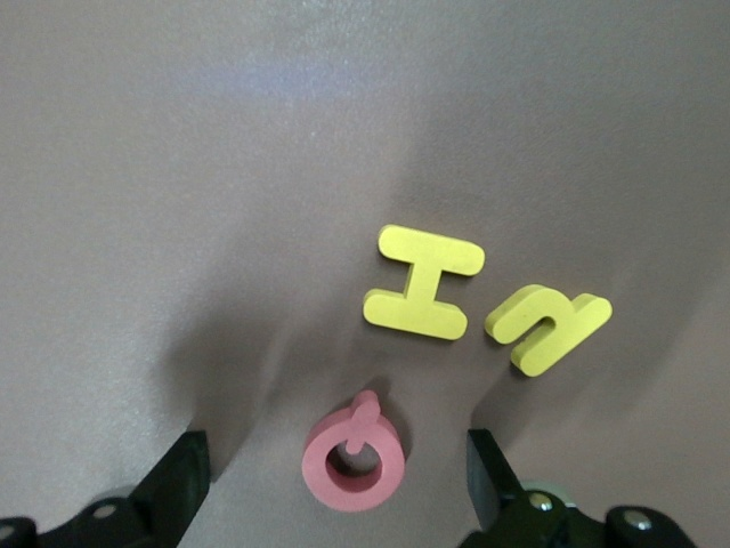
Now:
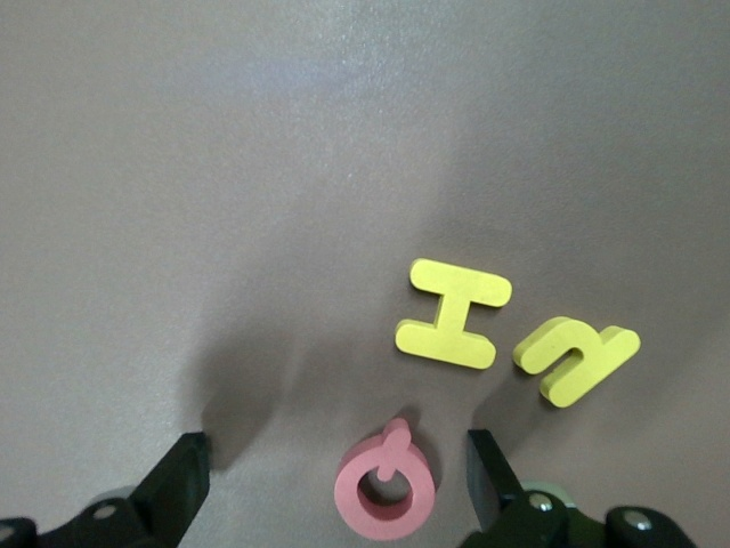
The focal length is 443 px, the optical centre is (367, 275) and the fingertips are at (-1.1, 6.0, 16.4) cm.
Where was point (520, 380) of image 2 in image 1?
[491, 350]
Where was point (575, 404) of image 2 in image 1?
[546, 373]
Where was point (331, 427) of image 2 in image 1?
[299, 402]
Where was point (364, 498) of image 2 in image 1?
[333, 471]
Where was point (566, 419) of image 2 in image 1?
[537, 388]
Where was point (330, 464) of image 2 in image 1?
[298, 438]
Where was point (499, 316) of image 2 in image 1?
[470, 285]
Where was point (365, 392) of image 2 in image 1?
[333, 364]
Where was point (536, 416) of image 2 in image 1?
[507, 385]
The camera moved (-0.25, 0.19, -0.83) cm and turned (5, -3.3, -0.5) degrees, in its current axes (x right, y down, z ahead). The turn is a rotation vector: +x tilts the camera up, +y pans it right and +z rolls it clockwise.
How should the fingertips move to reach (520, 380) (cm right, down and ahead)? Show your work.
Same point in image 1: (491, 350)
Lens distortion: small, but there's too little parallax to triangulate reliably
Depth: about 14.6 cm
Right of the camera = (x - centre x) * depth / focal length = (520 - 367) * 14.6 / 443 = 5.0 cm
Down from the camera = (y - centre y) * depth / focal length = (380 - 275) * 14.6 / 443 = 3.5 cm
Offset = (right, down, depth) - fingertips = (5.0, 3.5, 14.6) - (-1.1, 6.0, 16.4) = (6.1, -2.5, -1.8) cm
Between the fingers? no
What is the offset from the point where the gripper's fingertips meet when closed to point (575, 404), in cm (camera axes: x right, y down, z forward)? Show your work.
Same point in image 1: (546, 373)
Lens distortion: small
Without the rotation = (546, 373) rotated by (-5, 3.3, 0.5) degrees = (580, 419)
Parallax in y = 419 - 404 = 15 px
Pixels from centre = 419 - 275 = 144 px
Depth = (focal length * move down - pixels from centre * move ahead) / parallax = (443 * 0.19 - 144 * (-0.83)) / 15 = (84.17 - (-119.52)) / 15 = 203.69 / 15 = 13.6 cm
Right of the camera = (x - centre x) * depth / focal length = (575 - 367) * 13.6 / 443 = 6.4 cm
Down from the camera = (y - centre y) * depth / focal length = (404 - 275) * 13.6 / 443 = 4.0 cm
Offset = (right, down, depth) - fingertips = (6.4, 4.0, 13.6) - (-1.1, 6.0, 16.4) = (7.5, -2.0, -2.8) cm
Between the fingers? no
